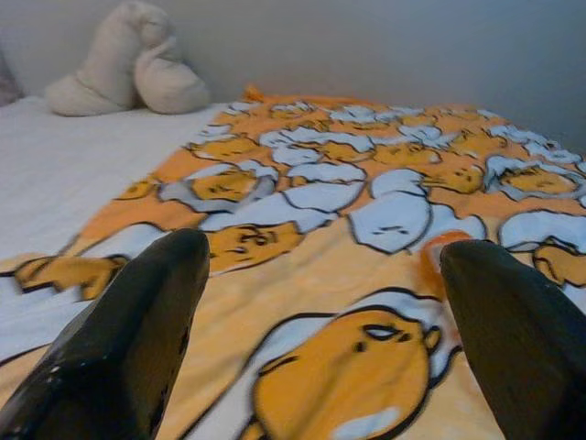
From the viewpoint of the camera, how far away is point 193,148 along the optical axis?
29.65 inches

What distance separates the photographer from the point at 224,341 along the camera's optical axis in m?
0.29

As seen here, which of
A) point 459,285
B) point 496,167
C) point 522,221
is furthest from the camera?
point 496,167

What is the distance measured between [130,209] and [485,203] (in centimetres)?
48.2

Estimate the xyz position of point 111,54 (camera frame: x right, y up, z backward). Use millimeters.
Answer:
(-517, 463, -1025)

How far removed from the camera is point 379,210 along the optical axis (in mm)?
480

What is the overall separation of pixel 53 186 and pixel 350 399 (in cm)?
58.8

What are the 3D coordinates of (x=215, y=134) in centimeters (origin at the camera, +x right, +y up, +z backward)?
(-18.5, 19.6, -84.1)

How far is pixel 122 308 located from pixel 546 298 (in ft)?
0.25

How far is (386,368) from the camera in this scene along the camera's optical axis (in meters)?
0.27

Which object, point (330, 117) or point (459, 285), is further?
point (330, 117)

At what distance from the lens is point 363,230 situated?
437 millimetres

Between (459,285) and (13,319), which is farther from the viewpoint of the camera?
(13,319)

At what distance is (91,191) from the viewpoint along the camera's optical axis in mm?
582

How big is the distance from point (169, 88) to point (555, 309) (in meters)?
1.11

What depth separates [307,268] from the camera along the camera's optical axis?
0.38 metres

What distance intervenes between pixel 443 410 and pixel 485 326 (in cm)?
20.0

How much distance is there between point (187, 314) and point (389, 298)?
26.6cm

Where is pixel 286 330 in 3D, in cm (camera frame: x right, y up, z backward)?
(-0.9, -8.8, -29.8)

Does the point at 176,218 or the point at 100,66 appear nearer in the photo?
the point at 176,218

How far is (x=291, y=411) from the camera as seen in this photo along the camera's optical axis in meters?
0.24

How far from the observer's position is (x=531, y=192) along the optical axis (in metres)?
0.54

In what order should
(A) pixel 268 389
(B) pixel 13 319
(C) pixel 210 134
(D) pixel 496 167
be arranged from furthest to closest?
(C) pixel 210 134 > (D) pixel 496 167 > (B) pixel 13 319 > (A) pixel 268 389
